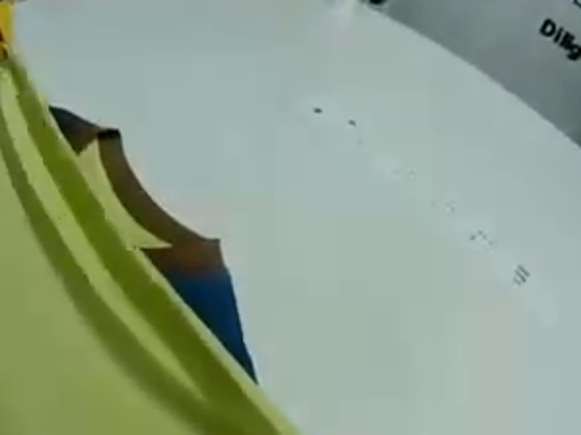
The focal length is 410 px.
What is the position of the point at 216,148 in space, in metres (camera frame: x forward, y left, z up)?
(0.288, 0.052, 0.050)

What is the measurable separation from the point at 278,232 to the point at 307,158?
3.44 inches

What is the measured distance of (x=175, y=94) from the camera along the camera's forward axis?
33.2cm

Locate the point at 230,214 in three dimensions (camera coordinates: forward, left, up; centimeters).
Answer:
(24.3, 3.6, 0.2)

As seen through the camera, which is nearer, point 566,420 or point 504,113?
point 566,420

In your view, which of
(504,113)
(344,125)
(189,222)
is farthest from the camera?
(504,113)

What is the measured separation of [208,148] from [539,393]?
0.28m

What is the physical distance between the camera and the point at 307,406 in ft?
0.55

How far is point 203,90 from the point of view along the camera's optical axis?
0.35 meters

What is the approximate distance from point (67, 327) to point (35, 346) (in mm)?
17

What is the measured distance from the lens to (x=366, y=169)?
324 millimetres

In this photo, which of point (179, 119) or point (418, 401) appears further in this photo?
point (179, 119)

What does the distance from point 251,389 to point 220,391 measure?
0.49 inches

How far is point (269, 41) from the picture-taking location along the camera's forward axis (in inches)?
19.23

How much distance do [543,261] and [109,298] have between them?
13.32 inches

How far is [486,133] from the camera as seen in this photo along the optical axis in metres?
0.49

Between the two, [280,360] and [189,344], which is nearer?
[189,344]

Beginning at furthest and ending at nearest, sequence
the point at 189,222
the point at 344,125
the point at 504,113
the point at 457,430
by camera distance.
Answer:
the point at 504,113 > the point at 344,125 > the point at 189,222 > the point at 457,430

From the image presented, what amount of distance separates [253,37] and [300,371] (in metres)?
0.43

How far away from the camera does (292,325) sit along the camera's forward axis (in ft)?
0.65

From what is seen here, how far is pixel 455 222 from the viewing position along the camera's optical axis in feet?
1.02

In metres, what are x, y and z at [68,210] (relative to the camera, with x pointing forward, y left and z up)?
(0.196, 0.117, 0.007)

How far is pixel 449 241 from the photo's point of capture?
0.946ft
